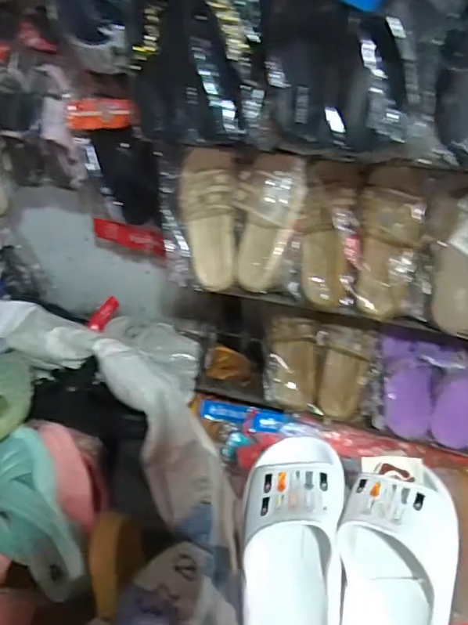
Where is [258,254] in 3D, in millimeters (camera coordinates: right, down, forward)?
(38, -91, 781)

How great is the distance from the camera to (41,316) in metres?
0.818

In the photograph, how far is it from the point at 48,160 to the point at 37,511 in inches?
25.89

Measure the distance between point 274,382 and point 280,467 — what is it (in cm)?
42.8

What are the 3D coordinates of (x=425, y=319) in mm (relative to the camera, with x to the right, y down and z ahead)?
(279, 10, 732)

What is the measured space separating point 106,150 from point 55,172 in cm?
15.0

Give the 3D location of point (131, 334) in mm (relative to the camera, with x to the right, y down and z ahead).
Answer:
(-231, 51, 1137)

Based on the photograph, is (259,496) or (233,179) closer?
(259,496)

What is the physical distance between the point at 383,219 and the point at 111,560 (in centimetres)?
57.9

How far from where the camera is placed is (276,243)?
76.1 centimetres

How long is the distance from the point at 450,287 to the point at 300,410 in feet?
1.138

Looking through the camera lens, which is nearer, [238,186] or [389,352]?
[238,186]

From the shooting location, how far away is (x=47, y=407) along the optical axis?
756mm

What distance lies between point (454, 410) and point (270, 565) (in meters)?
0.496

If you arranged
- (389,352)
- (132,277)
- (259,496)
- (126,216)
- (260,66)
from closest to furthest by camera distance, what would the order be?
(259,496), (260,66), (389,352), (126,216), (132,277)

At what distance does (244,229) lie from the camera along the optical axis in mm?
817

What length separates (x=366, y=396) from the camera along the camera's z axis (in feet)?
2.833

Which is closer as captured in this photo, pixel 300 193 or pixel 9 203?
pixel 300 193

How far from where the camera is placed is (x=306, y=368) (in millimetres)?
928

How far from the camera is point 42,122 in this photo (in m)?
0.915

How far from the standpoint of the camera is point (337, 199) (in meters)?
0.736

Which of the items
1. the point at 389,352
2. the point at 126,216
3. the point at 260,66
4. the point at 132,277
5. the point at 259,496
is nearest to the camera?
the point at 259,496

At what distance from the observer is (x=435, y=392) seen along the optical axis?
82.3 centimetres
